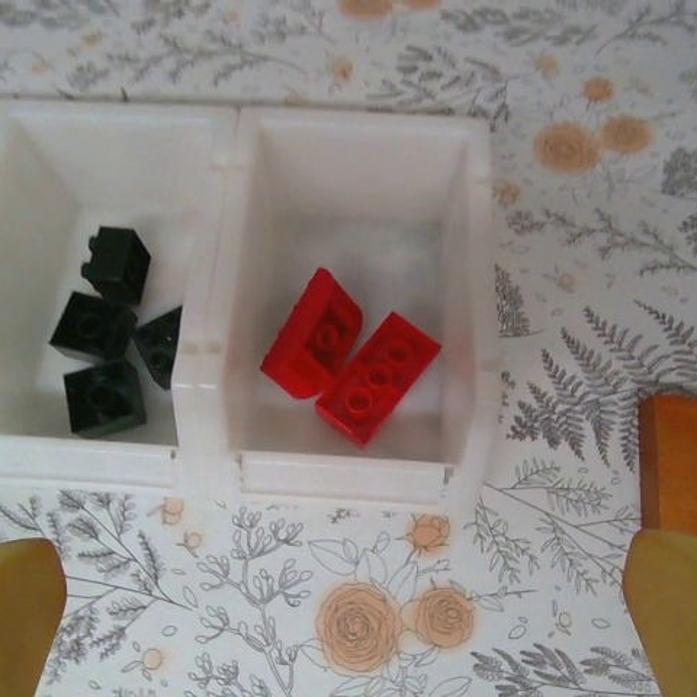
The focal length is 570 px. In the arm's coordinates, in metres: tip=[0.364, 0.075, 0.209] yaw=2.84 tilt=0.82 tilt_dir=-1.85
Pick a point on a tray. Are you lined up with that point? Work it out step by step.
Tray: at (218, 371)
Spot straight below the gripper: (350, 572)
Error right in the picture ≈ -0.051 m
Error up in the picture ≈ 0.075 m
Picture right, in the arm's axes = (cos(yaw), sin(yaw)) = (cos(2.84), sin(2.84)) = (-0.955, 0.297)
Picture up, in the arm's axes = (-sin(yaw), cos(yaw)) = (-0.297, -0.955)
Move = error right × picture right + error up × picture up = -0.051 × (-0.955, 0.297) + 0.075 × (-0.297, -0.955) = (0.026, -0.087) m
New position = tip + move = (0.364, 0.075) + (0.026, -0.087) = (0.390, -0.012) m
Distance to move = √(0.026² + (-0.087)²) = 0.091 m
Lined up (within 0.02 m)? 0.091 ≥ 0.02, so no
